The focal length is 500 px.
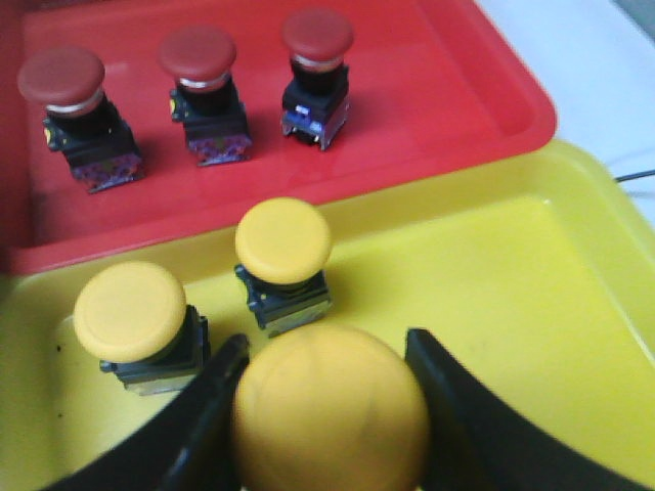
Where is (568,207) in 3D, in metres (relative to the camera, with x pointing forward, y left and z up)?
(0.294, -0.141, 0.015)

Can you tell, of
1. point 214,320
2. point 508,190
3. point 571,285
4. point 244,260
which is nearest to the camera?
point 244,260

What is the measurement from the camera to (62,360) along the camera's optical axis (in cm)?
24.3

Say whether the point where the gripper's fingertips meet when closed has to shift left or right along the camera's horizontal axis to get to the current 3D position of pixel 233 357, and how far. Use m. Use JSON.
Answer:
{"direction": "left", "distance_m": 0.021}

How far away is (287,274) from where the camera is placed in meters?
0.190

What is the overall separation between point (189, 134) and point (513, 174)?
185 mm

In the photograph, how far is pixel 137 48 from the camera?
35.5 cm

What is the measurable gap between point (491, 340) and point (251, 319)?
0.124m

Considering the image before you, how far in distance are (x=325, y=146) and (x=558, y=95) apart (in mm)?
172

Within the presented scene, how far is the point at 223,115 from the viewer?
10.87 inches

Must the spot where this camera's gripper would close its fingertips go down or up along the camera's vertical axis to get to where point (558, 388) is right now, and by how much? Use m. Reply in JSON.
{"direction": "down", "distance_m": 0.044}

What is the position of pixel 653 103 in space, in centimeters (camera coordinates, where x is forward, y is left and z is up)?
(35.5, -23.0, 9.1)

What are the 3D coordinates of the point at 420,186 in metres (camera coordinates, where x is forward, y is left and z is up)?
(0.274, -0.052, 0.026)

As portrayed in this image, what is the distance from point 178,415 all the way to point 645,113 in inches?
14.99

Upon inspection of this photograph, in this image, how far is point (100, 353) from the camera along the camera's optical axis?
0.567 feet

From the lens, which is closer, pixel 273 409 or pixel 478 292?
pixel 273 409

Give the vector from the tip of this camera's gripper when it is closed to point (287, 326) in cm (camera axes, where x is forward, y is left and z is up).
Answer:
(13.2, 2.1, -1.4)

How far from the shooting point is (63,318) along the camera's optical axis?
0.828 ft

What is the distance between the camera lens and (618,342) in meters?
0.263

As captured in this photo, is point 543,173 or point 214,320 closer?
point 214,320

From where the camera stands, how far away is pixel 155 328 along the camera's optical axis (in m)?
0.177

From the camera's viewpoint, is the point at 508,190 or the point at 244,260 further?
the point at 508,190

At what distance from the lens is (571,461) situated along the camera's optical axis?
2.58 inches

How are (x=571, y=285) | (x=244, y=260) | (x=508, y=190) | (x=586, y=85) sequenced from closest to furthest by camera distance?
1. (x=244, y=260)
2. (x=571, y=285)
3. (x=508, y=190)
4. (x=586, y=85)

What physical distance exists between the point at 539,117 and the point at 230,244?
0.192 m

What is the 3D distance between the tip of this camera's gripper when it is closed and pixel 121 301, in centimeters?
9.9
